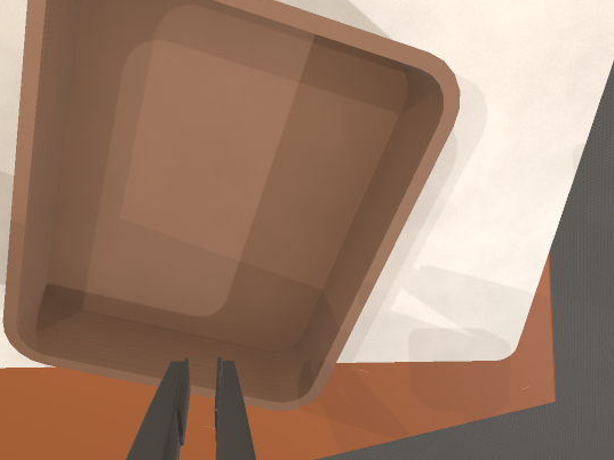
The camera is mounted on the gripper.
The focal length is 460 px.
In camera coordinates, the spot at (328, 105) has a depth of 0.238 m.
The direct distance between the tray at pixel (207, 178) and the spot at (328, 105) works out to 0.073 m.
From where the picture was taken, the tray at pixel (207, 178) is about 0.245 m away.
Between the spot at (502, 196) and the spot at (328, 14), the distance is 0.141 m.
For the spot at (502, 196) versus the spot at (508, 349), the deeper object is the spot at (508, 349).
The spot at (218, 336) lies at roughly 0.291 m from the camera.
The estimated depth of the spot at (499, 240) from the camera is 0.291 m.
